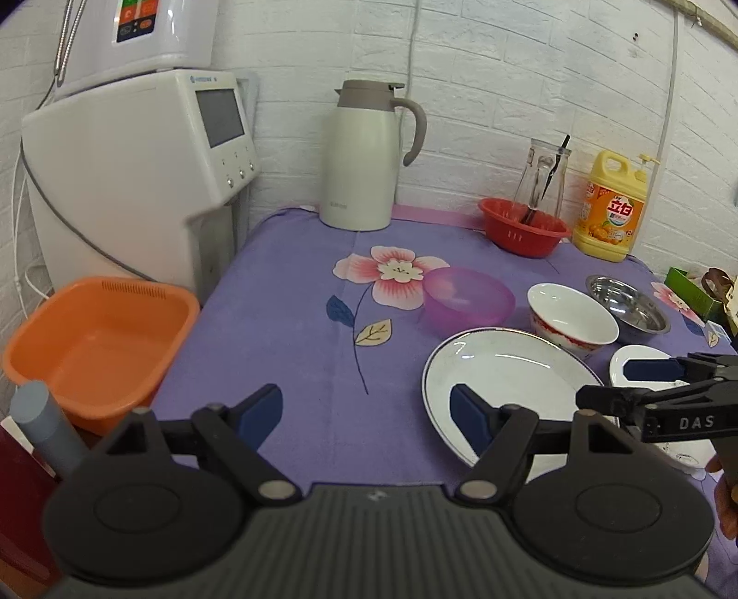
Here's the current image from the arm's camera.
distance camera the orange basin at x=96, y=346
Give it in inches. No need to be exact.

18 in

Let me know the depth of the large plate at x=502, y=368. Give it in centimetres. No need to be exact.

30 cm

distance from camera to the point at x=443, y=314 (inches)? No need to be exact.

13 in

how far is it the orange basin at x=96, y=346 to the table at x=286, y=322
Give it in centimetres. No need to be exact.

45 cm

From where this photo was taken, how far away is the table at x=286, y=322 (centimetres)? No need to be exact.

34 cm

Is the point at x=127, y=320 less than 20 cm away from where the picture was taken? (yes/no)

No

